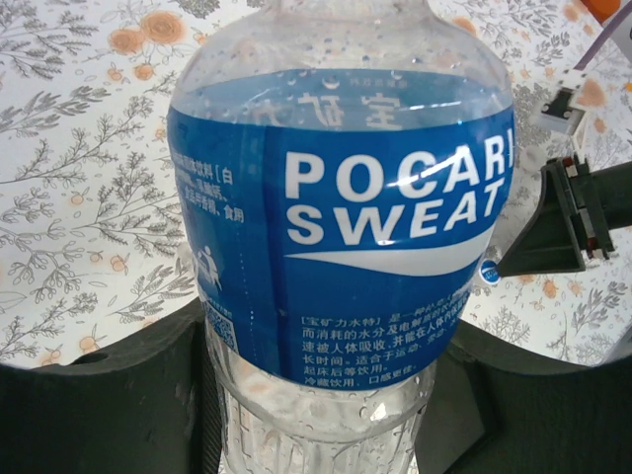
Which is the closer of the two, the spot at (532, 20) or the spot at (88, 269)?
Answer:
The spot at (88, 269).
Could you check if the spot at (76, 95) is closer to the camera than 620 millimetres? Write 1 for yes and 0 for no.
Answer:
1
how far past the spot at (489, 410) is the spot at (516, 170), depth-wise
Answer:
Around 421 millimetres.
